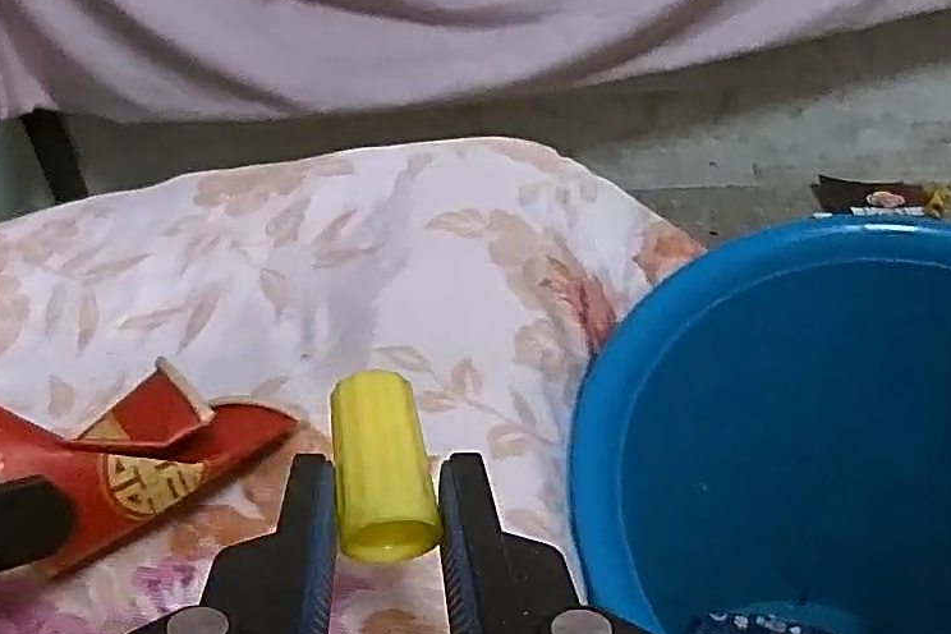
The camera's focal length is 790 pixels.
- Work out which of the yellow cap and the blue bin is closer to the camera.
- The yellow cap
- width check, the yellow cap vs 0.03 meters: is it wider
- No
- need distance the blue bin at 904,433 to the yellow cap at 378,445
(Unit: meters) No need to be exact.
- 0.34 meters
